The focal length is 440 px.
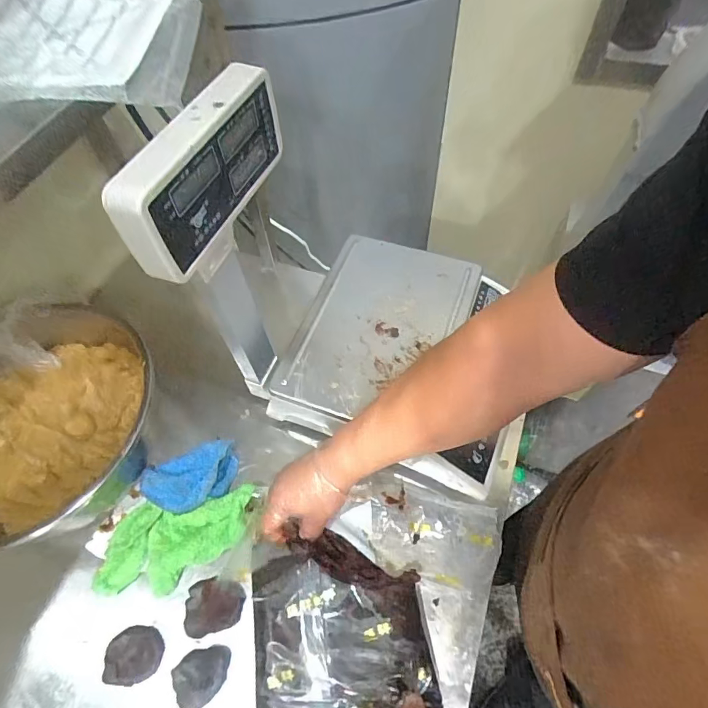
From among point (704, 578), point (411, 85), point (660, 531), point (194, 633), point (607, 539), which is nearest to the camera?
point (704, 578)

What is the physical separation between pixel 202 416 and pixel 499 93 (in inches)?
39.67

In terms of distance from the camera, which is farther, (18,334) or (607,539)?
(18,334)

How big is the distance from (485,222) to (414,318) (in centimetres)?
78.0

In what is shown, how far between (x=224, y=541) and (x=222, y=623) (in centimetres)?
9.6

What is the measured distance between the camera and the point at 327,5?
2.556 feet

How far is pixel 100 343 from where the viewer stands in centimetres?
72.2

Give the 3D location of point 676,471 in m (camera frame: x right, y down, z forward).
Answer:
(0.162, 0.059, 0.219)

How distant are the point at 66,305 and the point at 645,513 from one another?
74.2 centimetres

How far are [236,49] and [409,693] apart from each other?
108.3cm

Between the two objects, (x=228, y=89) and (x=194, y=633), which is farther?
(x=194, y=633)

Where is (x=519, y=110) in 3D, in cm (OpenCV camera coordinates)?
(43.1, -63.2, 113.4)

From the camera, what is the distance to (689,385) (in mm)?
220

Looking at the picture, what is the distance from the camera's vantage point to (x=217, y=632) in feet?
1.785

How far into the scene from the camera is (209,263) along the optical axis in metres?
0.443

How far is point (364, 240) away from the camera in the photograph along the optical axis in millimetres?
703

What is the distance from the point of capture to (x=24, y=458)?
63.6 centimetres

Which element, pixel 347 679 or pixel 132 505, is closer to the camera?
pixel 347 679

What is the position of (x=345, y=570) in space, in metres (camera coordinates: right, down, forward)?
(-0.010, 0.262, 0.527)

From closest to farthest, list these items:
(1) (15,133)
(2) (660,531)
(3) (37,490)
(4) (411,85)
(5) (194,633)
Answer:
(2) (660,531) → (1) (15,133) → (5) (194,633) → (3) (37,490) → (4) (411,85)

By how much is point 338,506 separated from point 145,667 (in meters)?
0.310

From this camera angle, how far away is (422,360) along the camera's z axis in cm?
40.7

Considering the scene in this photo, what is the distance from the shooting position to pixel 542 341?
33.4 cm
